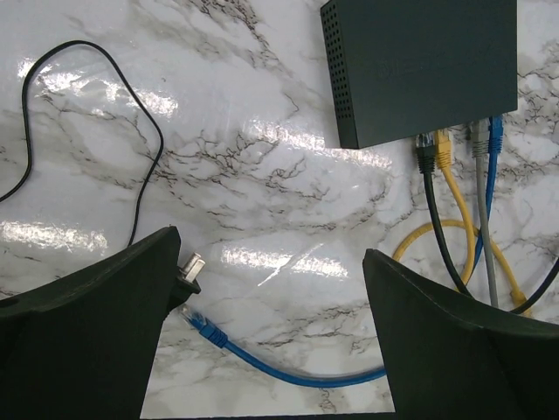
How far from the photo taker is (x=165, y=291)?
0.140 meters

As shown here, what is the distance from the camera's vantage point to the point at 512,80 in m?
0.277

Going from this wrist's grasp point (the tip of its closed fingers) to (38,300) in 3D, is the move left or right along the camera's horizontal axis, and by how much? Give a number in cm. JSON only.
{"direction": "left", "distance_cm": 5.7}

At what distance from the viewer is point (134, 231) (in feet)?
0.735

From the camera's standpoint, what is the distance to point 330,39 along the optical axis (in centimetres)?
23.5

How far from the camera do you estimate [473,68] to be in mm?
261

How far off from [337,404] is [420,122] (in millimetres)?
257

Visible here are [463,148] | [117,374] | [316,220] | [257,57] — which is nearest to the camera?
[117,374]

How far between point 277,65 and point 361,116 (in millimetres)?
68

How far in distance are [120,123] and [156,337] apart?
140 millimetres

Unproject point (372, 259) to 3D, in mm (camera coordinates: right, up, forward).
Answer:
(36, -18, 135)

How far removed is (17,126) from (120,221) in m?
0.077

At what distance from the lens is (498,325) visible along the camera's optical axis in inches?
2.61

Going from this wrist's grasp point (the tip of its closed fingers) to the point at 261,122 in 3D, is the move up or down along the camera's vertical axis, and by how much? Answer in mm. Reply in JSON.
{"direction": "up", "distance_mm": 83}

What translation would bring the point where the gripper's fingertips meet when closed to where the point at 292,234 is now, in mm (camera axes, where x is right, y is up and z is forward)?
(14, 3, 116)

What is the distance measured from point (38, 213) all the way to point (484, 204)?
0.349m

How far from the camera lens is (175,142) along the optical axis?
22.4cm

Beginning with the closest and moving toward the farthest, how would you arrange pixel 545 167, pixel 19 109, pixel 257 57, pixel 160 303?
pixel 160 303 → pixel 19 109 → pixel 257 57 → pixel 545 167

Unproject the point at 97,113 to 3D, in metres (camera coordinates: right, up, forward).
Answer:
(-0.112, 0.061, 0.205)

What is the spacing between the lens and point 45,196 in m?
0.205

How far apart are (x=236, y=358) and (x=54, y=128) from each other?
0.669 ft

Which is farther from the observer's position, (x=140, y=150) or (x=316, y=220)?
(x=316, y=220)

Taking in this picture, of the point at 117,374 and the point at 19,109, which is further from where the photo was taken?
the point at 19,109

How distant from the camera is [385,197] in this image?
28.7 centimetres

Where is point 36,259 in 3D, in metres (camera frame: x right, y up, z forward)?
(-0.152, -0.028, 0.210)

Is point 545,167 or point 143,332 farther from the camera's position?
point 545,167

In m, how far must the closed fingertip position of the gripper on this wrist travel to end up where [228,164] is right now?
0.108
